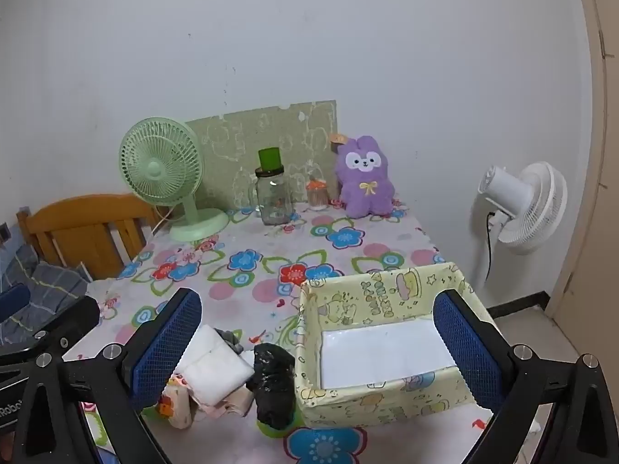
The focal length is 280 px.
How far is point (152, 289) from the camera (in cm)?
48.6
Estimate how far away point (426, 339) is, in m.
0.322
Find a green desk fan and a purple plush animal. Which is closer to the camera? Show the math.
Green desk fan: at (160, 159), depth ≈ 53.6 cm
Purple plush animal: at (360, 169), depth ≈ 68.3 cm
Compare the depths: 53.6 < 68.3
Closer to the camera: green desk fan
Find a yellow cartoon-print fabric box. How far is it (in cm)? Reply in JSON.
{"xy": [396, 294], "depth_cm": 33.1}
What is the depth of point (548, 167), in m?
0.577
